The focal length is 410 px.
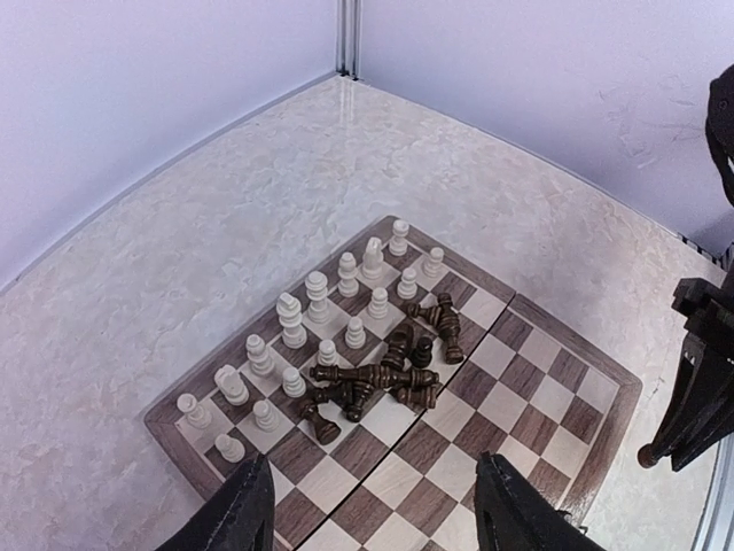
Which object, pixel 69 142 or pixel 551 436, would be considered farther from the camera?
pixel 69 142

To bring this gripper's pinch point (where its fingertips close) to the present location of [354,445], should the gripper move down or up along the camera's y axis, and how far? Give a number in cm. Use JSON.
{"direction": "down", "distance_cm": 6.2}

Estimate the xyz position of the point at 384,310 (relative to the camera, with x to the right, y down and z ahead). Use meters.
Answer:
(0.012, 0.026, 0.314)

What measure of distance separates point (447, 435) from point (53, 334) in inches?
14.67

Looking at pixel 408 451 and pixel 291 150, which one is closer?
pixel 408 451

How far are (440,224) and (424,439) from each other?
23.7 centimetres

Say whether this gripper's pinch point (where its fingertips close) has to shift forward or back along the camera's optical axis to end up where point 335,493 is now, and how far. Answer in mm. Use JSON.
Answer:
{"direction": "forward", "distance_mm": 140}

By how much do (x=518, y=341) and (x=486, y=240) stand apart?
0.450ft

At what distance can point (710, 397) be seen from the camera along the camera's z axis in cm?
15.4

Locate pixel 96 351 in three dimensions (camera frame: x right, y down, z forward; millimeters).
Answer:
(-248, 69, 308)

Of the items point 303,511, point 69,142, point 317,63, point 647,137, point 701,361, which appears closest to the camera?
point 701,361

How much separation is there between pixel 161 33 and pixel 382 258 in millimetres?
390

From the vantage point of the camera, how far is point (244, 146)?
1.642ft

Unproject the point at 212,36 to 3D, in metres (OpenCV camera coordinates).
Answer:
(-0.209, -0.322, 0.451)

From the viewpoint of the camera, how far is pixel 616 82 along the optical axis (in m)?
0.442

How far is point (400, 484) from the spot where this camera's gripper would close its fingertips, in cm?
16.8

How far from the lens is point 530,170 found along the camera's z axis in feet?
1.637

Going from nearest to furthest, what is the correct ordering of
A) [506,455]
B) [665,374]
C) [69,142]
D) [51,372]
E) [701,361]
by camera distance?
[701,361]
[506,455]
[51,372]
[665,374]
[69,142]

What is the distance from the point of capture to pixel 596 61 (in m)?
0.441

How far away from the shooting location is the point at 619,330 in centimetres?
34.9

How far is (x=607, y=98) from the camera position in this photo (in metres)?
0.467

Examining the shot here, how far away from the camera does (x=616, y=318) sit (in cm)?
35.6

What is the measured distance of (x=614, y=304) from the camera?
1.206 feet

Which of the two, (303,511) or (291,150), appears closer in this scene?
(303,511)

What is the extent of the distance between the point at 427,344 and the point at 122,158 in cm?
44.2

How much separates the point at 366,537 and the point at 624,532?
207 mm

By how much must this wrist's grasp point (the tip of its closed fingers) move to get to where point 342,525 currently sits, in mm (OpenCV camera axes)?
(-18, 104, 126)
